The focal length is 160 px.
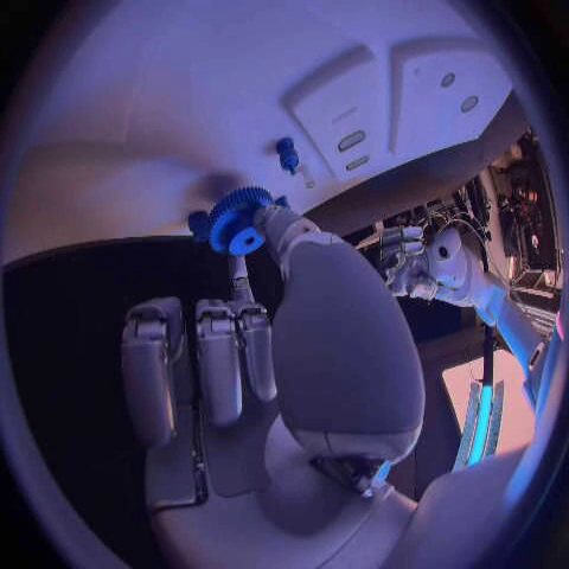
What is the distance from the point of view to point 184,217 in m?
0.139

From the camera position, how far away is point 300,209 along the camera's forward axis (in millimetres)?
227

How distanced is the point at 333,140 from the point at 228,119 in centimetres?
7.4

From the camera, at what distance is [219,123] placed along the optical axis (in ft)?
0.220

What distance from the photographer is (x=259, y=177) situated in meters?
0.128

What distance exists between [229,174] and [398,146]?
166 mm

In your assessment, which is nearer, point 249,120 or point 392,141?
point 249,120

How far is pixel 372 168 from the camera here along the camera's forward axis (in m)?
0.149

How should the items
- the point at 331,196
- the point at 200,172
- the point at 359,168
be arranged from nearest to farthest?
the point at 200,172 < the point at 359,168 < the point at 331,196

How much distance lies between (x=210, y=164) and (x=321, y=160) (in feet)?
0.320

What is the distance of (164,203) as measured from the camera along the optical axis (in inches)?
4.14

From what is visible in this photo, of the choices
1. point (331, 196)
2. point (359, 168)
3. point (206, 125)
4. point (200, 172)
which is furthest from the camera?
point (331, 196)

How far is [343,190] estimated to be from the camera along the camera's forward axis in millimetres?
201

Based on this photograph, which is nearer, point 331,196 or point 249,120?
point 249,120

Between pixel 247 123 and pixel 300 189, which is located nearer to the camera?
pixel 247 123

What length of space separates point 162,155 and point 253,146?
0.059 meters

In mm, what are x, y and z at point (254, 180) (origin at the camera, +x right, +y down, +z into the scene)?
(-24, -75, 131)

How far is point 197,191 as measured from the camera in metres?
0.113

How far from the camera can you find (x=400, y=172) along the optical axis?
17.1 cm

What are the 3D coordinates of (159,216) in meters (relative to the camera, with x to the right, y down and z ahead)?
(-0.112, -0.051, 0.117)

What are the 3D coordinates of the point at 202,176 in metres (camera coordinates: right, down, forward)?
(-0.058, -0.065, 0.100)

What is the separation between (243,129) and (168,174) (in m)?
0.056
